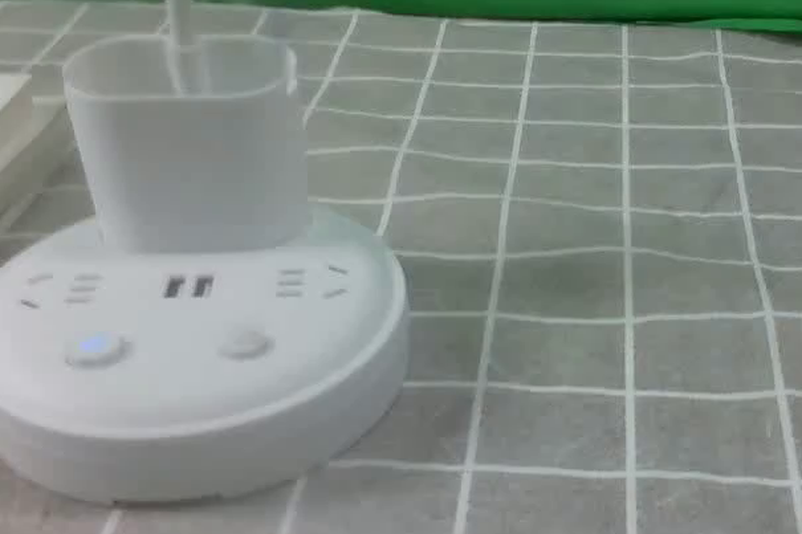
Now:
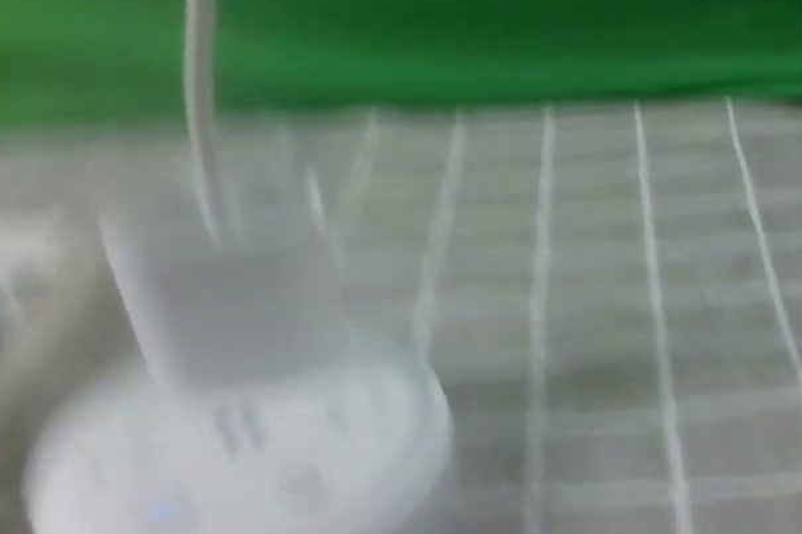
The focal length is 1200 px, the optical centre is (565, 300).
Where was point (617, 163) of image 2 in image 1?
[599, 81]
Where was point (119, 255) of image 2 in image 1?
[79, 97]
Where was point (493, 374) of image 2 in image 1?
[454, 267]
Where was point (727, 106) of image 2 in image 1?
[716, 36]
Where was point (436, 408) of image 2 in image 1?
[394, 288]
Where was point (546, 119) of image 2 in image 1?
[532, 33]
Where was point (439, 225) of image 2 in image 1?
[413, 123]
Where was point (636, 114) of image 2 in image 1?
[624, 35]
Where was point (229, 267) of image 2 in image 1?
[192, 122]
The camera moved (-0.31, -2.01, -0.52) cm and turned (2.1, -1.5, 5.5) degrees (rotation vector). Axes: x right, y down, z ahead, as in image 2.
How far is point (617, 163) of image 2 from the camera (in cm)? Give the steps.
In image 1: (599, 81)
Lens distortion: small
With the camera's turn undone = (599, 81) rotated by (-2.1, 1.5, -5.5) degrees = (611, 122)
Parallax in y = 122 − 163 = -41 px
Pixels from centre = 122 − 300 = -178 px
Depth = (focal length × move down − pixels from centre × move ahead) ÷ parallax = (1200 × (-2.01) − (-178) × (-0.52)) ÷ (-41) = (-2412 − 92.56) ÷ (-41) = -2504.56 ÷ (-41) = 61.1 cm
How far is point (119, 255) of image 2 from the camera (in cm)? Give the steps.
In image 1: (79, 97)
Lens distortion: small
With the camera's turn undone = (79, 97) rotated by (-2.1, 1.5, -5.5) degrees = (103, 189)
Parallax in y = 189 − 255 = -66 px
Pixels from centre = 189 − 300 = -111 px
Depth = (focal length × move down − pixels from centre × move ahead) ÷ parallax = (1200 × (-2.01) − (-111) × (-0.52)) ÷ (-66) = (-2412 − 57.72) ÷ (-66) = -2469.72 ÷ (-66) = 37.4 cm
